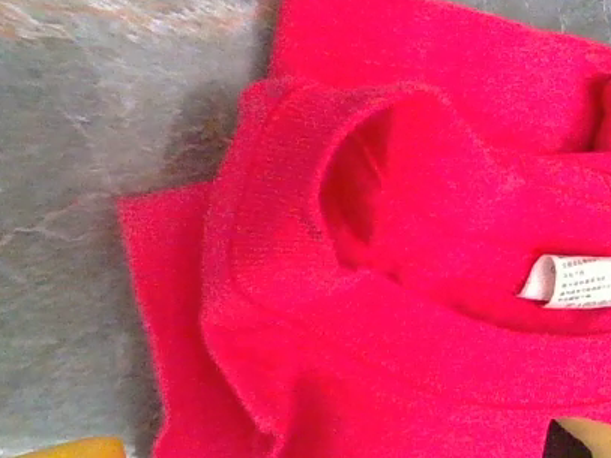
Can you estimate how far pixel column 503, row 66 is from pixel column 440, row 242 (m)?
My estimate is 0.049 metres.
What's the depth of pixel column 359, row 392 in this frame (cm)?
It's about 14.6 centimetres away.
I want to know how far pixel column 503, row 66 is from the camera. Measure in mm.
That's 152 millimetres.
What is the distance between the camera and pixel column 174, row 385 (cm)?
The camera is 13.7 centimetres from pixel column 174, row 385.
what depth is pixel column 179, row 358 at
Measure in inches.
I'd say 5.4 inches.
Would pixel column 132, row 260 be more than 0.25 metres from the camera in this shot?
Nope
